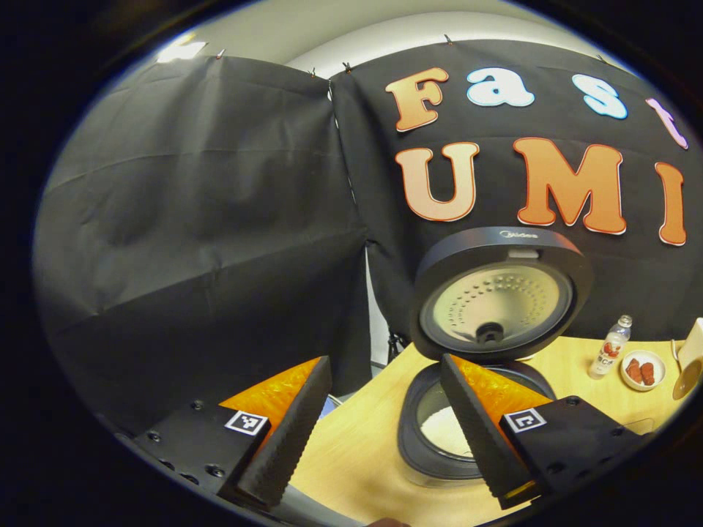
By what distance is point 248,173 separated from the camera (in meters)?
0.660

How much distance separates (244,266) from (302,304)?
290 mm

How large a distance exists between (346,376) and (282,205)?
41.89 inches

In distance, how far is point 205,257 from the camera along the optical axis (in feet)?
1.832

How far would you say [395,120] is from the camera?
81.1 cm

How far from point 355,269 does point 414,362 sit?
0.602 m

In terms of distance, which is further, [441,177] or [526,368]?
[441,177]

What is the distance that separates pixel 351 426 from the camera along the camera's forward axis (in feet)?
1.219

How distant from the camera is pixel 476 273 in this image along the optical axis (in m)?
0.223

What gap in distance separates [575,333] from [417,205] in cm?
82.8

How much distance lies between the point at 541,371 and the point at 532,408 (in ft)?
1.916

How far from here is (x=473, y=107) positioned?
56.6 centimetres

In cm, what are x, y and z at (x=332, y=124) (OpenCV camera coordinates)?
(-11.7, -78.9, 98.1)

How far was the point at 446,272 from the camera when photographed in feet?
0.725

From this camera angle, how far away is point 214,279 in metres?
0.572

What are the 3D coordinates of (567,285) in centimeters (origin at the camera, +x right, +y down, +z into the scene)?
(24.2, 2.7, 18.0)

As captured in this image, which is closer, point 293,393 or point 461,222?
point 293,393

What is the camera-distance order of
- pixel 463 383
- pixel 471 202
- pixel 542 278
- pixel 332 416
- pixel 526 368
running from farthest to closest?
pixel 471 202, pixel 332 416, pixel 526 368, pixel 542 278, pixel 463 383

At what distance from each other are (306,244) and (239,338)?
43.7cm

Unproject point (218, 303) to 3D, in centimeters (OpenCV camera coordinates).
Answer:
(-37.9, 12.4, 57.9)

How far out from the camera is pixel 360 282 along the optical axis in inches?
45.08

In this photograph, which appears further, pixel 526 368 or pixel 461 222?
pixel 461 222

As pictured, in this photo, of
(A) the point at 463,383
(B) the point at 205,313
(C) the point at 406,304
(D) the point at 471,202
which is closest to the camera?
(A) the point at 463,383
